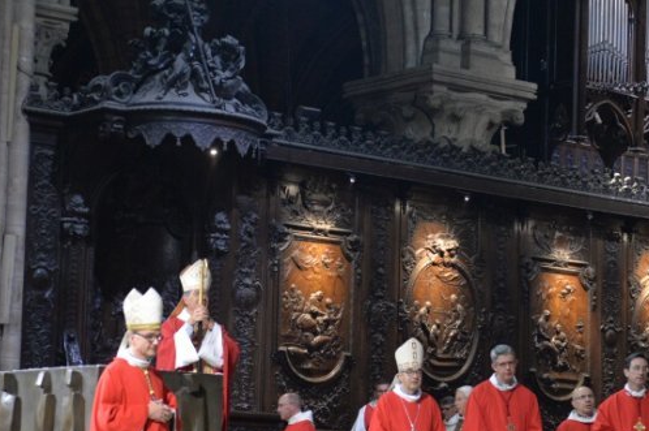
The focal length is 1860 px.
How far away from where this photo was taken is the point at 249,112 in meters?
17.8

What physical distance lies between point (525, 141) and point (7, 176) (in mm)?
8244

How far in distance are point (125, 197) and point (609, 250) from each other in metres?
6.16

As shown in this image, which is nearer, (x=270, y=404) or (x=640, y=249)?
(x=270, y=404)

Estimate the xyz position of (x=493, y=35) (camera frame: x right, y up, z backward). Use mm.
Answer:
(2012, 2145, -22230)

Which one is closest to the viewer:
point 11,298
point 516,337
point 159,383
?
point 159,383

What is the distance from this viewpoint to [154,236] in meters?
18.2

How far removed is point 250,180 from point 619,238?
16.7ft

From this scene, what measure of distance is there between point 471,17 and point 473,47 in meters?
0.42

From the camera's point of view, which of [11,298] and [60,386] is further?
[11,298]

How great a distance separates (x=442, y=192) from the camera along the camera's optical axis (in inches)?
789

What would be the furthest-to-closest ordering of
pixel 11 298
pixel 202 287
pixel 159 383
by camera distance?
pixel 11 298 > pixel 202 287 > pixel 159 383

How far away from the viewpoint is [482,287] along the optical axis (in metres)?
20.2

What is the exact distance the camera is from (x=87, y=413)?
10695mm

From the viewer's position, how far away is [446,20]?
22.0 meters

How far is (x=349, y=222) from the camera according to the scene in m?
19.3

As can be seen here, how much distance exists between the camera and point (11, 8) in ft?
58.0

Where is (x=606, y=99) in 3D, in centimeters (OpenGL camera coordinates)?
(336, 138, -2224)

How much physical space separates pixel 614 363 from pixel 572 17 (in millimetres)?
4293

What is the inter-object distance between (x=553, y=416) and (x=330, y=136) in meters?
4.19

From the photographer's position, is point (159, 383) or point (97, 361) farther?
point (97, 361)

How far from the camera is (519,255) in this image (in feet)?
67.7

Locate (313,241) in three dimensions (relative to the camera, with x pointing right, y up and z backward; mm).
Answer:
(-113, -266, -18938)
